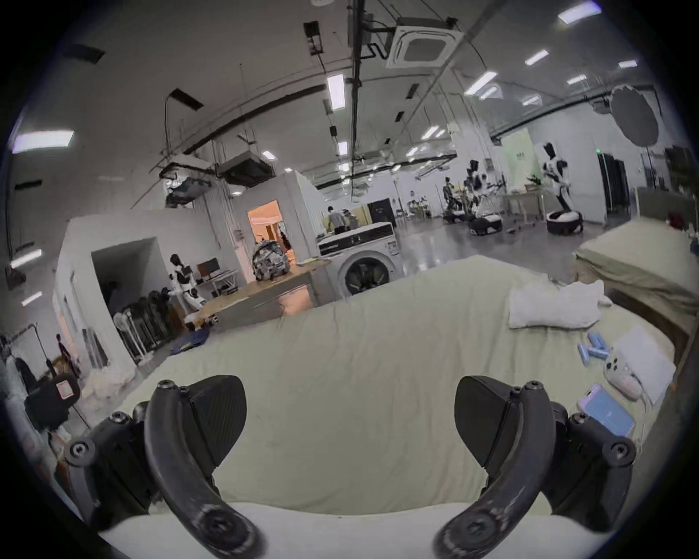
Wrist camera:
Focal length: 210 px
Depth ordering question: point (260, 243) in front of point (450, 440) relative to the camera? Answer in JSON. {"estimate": false}
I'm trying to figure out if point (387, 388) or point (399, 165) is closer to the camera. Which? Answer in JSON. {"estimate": "point (387, 388)"}
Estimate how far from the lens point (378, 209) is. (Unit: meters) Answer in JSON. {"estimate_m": 7.55}
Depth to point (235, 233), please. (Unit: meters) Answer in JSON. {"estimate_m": 5.87}
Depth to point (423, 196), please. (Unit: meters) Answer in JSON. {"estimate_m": 7.18}
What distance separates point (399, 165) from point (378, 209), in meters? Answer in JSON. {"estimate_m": 2.00}
